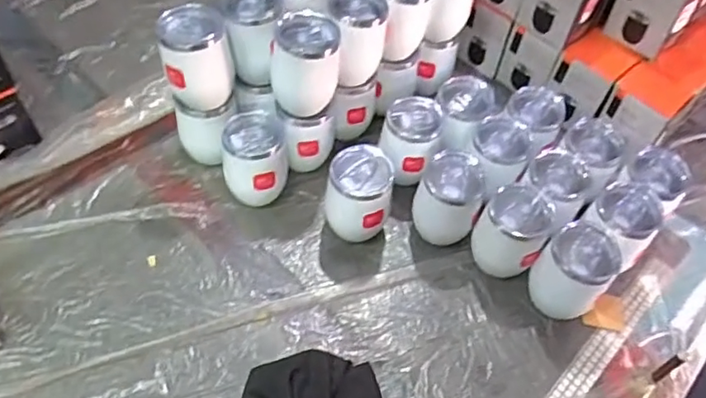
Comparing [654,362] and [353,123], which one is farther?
[353,123]

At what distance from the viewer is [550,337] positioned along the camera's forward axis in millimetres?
732

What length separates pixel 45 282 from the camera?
0.72m

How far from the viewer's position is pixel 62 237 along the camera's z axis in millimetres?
760

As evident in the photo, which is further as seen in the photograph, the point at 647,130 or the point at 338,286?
the point at 647,130

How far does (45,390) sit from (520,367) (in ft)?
1.78

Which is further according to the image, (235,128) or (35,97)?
(35,97)

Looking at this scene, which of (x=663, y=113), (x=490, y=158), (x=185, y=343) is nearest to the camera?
(x=185, y=343)

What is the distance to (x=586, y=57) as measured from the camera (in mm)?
943

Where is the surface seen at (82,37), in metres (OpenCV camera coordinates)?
(-0.504, -0.301, 1.078)

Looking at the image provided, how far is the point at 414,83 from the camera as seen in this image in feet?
3.02

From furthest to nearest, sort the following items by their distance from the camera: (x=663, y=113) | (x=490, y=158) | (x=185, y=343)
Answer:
(x=663, y=113) → (x=490, y=158) → (x=185, y=343)

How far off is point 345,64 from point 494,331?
1.301 ft

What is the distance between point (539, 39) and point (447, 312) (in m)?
0.47

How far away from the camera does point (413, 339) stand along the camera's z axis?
0.71m

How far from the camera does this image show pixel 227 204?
81.4 centimetres

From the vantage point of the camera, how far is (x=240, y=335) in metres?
0.70

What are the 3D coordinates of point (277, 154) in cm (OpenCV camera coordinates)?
(-10.0, -5.9, 76.6)

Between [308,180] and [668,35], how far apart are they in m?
0.58

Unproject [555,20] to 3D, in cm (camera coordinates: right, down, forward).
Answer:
(30.6, -27.0, 86.8)

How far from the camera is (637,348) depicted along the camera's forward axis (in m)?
0.73

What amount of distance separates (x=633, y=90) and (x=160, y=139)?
742 millimetres

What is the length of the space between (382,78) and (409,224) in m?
0.24
